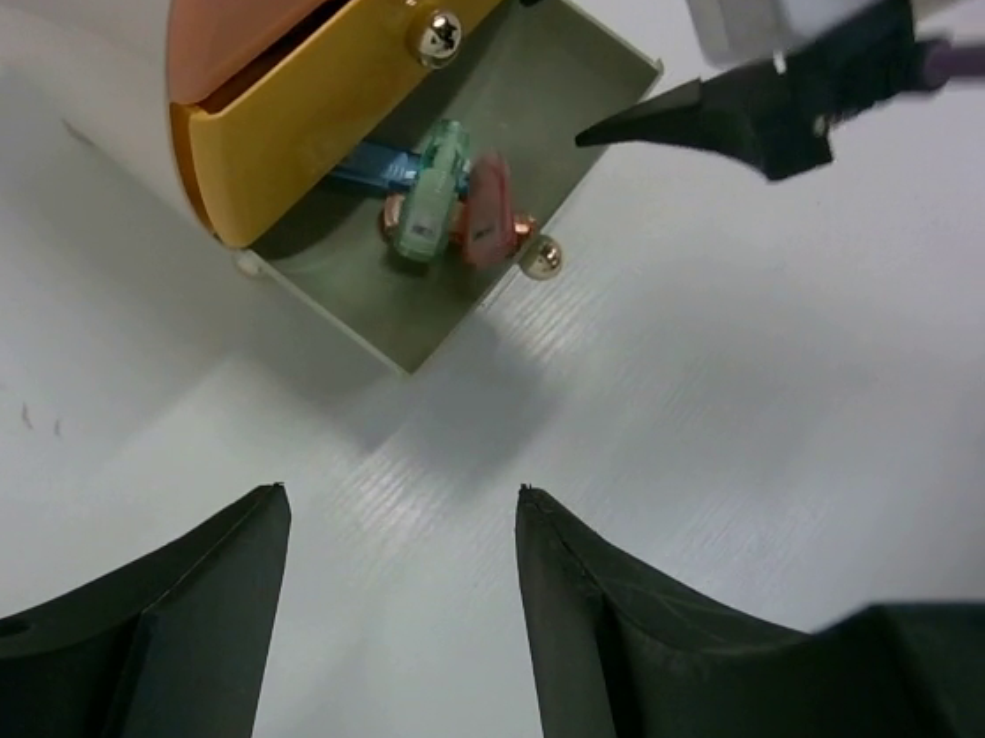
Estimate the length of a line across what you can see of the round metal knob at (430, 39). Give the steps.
Actual size ≈ 2.0 cm
Edges: (412, 39), (461, 39)
Apparent size = 461 - 412 = 49 px
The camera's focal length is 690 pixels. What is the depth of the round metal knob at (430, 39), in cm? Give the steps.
Distance from the camera = focal length · actual size / apparent size = 690 · 2.0 / 49 = 28.2 cm
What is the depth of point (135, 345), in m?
0.366
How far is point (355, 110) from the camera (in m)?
0.280
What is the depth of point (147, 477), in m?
0.350
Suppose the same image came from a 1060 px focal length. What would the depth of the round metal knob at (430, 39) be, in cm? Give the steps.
Distance from the camera = focal length · actual size / apparent size = 1060 · 2.0 / 49 = 43.3 cm
